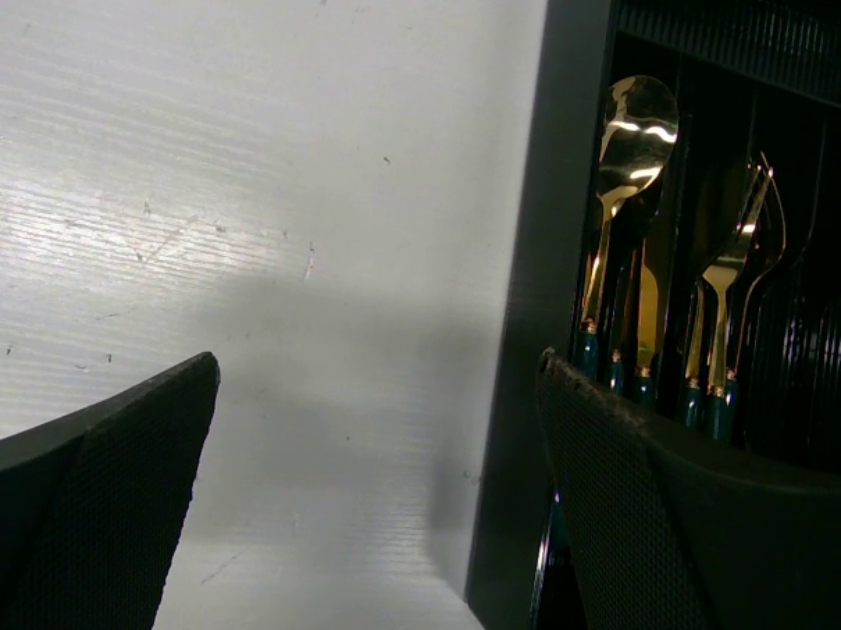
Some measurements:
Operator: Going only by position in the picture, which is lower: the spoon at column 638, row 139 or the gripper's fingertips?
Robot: the gripper's fingertips
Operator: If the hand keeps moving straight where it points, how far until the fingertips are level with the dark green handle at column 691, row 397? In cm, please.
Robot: approximately 4.6cm
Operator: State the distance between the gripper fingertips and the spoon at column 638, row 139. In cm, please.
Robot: approximately 13.7cm
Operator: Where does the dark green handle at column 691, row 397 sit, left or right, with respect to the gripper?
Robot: right
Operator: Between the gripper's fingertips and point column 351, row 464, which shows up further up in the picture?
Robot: the gripper's fingertips
